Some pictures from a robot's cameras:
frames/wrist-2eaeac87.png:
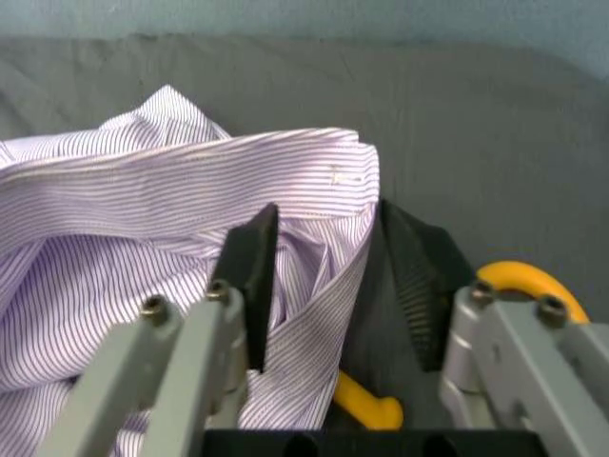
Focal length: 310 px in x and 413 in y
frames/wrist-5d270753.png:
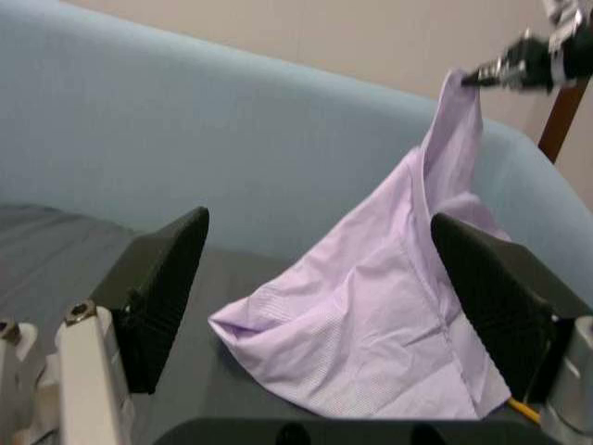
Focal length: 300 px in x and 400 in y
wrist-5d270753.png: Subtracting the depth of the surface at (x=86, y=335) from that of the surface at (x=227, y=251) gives 65.0 centimetres.
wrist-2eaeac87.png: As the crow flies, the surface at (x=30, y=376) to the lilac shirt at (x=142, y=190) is 8.7 centimetres.
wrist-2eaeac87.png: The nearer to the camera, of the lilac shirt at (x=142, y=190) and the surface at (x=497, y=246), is the lilac shirt at (x=142, y=190).
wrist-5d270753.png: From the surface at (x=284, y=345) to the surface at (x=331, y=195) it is 39.9 centimetres.
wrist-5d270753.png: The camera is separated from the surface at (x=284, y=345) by 42.7 centimetres.
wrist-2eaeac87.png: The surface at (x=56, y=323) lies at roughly 15.5 centimetres from the camera.
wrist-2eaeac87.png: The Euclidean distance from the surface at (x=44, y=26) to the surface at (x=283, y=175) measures 34.8 centimetres.
